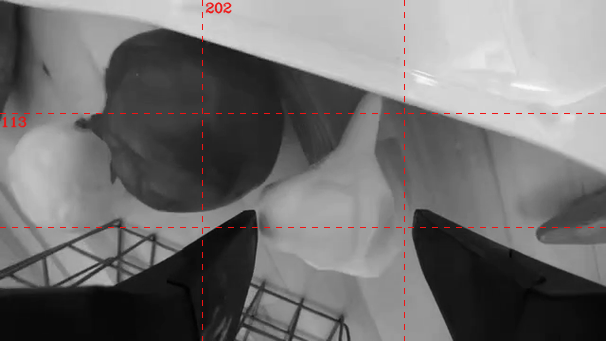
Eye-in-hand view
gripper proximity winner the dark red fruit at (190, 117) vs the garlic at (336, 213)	The garlic.
